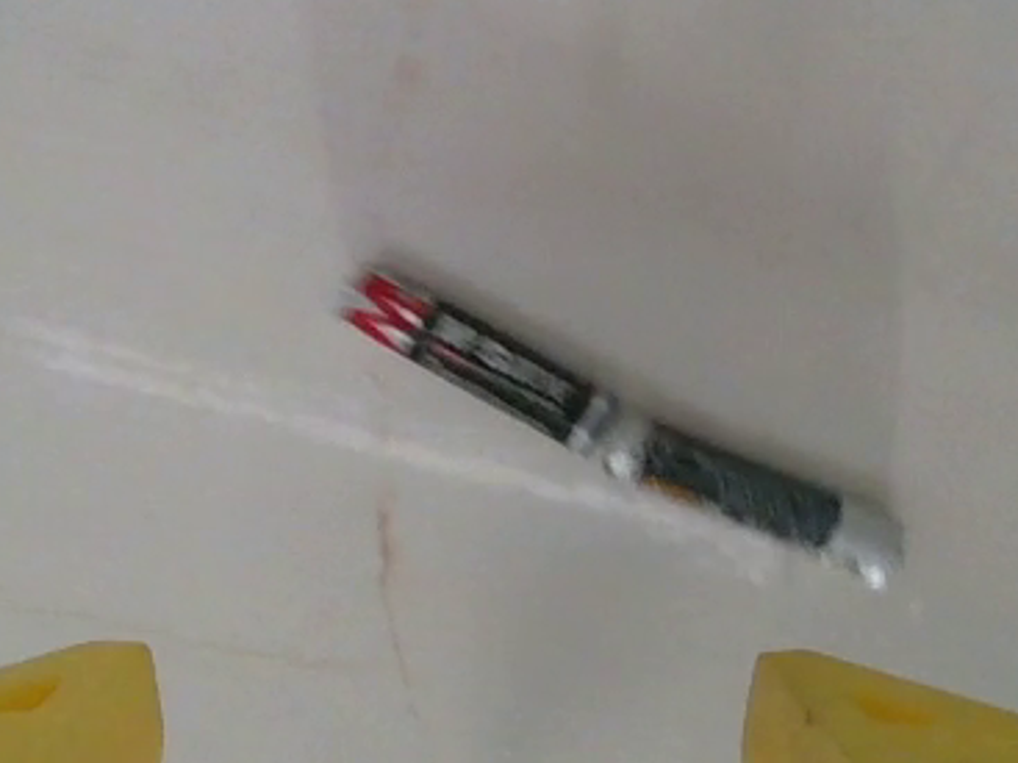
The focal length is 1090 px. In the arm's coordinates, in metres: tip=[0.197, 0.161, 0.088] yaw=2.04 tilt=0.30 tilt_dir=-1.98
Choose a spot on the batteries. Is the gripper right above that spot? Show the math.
Batteries: pixel (625, 428)
Spot straight below the gripper: (544, 434)
Gap right in the picture ~ 0.011 m
Gap up in the picture ~ -0.001 m
Picture right, in the arm's axes = (cos(yaw), sin(yaw)) = (cos(2.04), sin(2.04)) = (-0.452, 0.892)
Picture up, in the arm's axes = (-sin(yaw), cos(yaw)) = (-0.892, -0.452)
Move = gap right * picture right + gap up * picture up = 0.011 * (-0.452, 0.892) + (-0.001) * (-0.892, -0.452) = (-0.004, 0.010) m
New position = tip + move = (0.197, 0.161) + (-0.004, 0.010) = (0.193, 0.171) m
Distance to move = sqrt((-0.004)**2 + 0.010**2) = 0.011 m
Lined up (within 0.02 m)? 0.011 < 0.02, so yes
